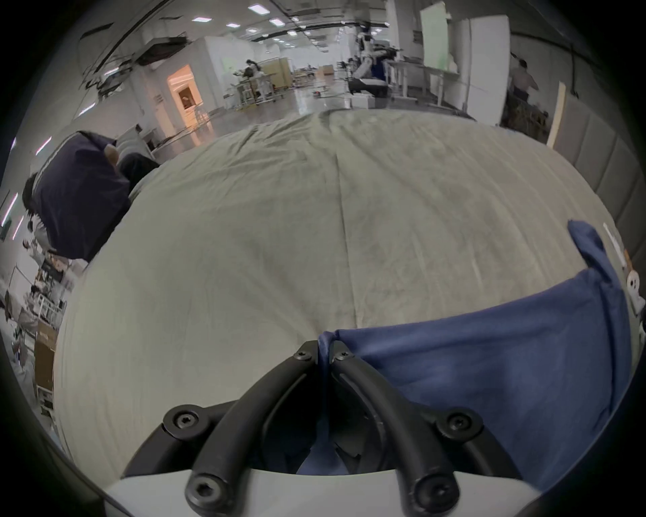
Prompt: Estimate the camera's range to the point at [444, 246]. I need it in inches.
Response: 5.7

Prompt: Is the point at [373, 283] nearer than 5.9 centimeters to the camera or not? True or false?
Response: false

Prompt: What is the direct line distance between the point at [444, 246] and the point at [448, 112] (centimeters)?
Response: 355.1

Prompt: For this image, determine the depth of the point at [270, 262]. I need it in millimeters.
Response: 159

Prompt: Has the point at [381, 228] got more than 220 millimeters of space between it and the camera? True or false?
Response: false

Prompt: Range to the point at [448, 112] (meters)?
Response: 2.019

